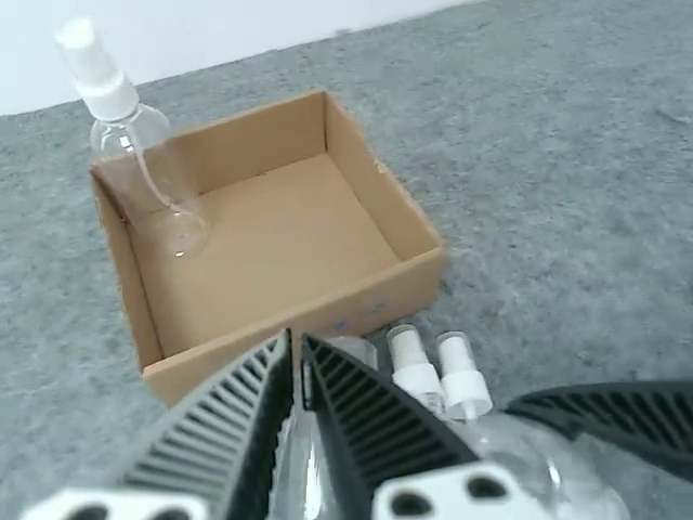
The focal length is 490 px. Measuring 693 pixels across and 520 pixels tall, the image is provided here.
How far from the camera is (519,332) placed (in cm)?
28.4

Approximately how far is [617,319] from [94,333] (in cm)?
30.8

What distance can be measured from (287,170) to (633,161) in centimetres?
25.5

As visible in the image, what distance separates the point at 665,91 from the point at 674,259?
0.180 metres

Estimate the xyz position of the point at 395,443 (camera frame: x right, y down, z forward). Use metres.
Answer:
(0.008, 0.030, 0.081)

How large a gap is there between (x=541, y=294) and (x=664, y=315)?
0.069 metres

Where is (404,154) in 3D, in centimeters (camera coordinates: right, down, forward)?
(4.5, -8.2, 37.3)

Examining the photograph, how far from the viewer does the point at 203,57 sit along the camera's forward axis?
17.27 inches

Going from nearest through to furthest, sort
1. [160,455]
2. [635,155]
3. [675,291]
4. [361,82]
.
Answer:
[160,455] < [675,291] < [635,155] < [361,82]

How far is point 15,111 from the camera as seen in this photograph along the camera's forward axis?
1.355 ft

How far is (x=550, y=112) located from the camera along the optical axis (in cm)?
39.5

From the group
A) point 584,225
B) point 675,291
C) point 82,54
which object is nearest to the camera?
point 82,54

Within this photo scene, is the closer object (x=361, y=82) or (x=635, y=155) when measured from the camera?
(x=635, y=155)

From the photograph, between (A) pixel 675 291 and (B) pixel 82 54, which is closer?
(B) pixel 82 54

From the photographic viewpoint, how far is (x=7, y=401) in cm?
27.0

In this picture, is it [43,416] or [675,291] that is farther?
[675,291]

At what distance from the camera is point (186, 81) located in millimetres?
434

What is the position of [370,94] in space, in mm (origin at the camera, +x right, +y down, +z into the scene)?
(22, -142, 415)

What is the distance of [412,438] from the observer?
0.083 m

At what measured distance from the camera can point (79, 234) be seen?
33.6cm

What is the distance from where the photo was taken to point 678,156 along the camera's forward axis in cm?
36.2

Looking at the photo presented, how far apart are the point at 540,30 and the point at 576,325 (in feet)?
1.031

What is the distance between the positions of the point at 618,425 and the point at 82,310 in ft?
0.961
